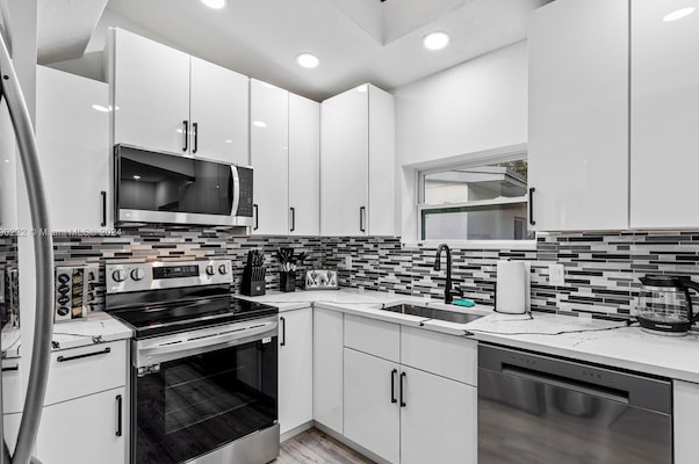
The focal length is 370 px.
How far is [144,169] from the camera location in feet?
6.34

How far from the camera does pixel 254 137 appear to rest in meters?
2.49

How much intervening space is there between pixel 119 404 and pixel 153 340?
29cm

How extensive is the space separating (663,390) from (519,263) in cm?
91

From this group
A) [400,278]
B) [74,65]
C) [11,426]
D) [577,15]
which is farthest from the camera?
[400,278]

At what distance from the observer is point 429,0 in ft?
6.40

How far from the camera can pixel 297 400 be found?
7.71ft

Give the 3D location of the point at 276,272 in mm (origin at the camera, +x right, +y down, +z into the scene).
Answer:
(-587, 323, 2992)

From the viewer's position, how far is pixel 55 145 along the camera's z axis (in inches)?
68.0

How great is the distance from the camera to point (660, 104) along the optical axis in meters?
1.47

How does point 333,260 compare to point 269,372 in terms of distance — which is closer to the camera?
point 269,372

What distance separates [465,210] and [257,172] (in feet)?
4.73

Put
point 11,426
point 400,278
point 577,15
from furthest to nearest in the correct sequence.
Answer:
point 400,278, point 577,15, point 11,426

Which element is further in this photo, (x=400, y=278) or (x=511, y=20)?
(x=400, y=278)

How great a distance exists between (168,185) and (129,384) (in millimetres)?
1009

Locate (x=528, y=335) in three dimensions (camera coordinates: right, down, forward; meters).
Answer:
(0.76, 0.44, 1.60)

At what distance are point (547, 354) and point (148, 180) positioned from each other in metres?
2.04

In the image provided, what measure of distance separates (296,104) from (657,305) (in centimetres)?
240

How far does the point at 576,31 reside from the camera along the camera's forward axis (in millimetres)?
1667

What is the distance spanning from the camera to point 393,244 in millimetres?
2815

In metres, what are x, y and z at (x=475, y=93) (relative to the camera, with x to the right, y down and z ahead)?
(0.78, -0.86, 2.33)

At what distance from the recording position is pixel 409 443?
1.93m
